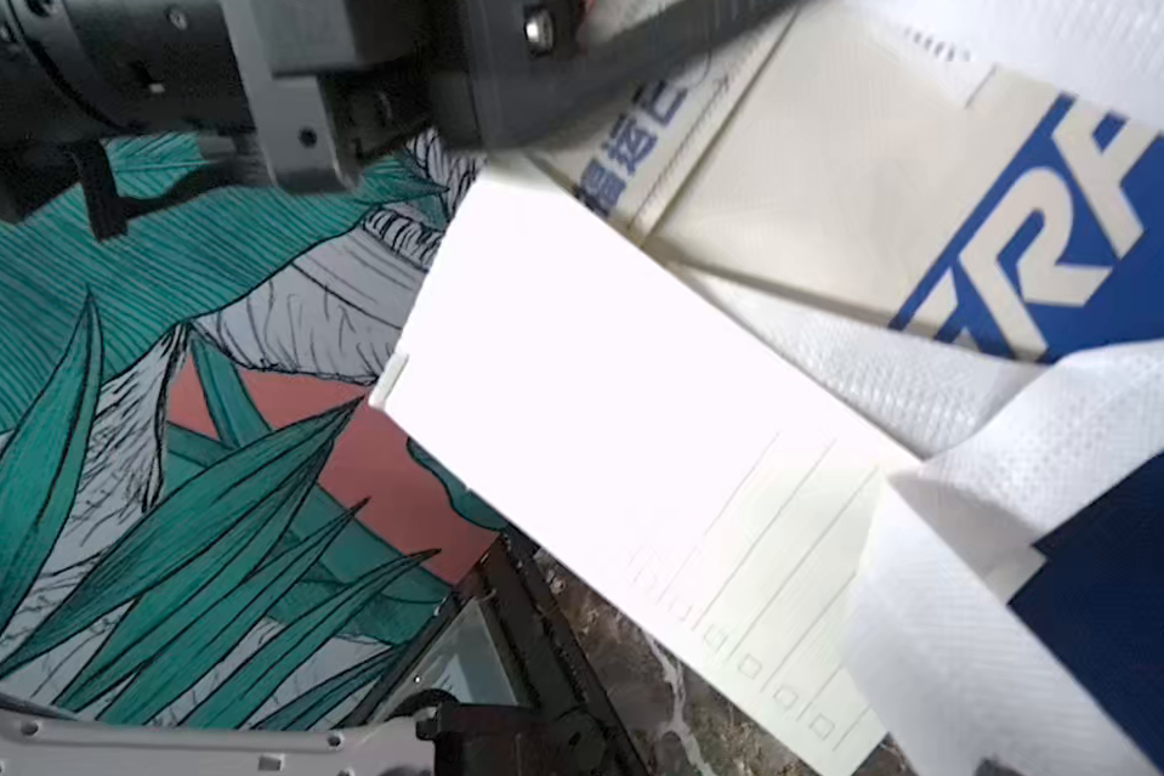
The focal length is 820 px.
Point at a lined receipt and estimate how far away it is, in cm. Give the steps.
Location: (586, 391)
Edge pixels: (582, 578), (768, 350)
Size in the image = sqrt((768 - 582)^2 + (578 - 350)^2) = 294 px
True size ≈ 6.9 cm
Distance = focal length * true size / size in the image = 820 * 6.9 / 294 = 19.2 cm
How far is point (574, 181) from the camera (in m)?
0.178
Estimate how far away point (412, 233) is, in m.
0.580
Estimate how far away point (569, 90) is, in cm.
15.7
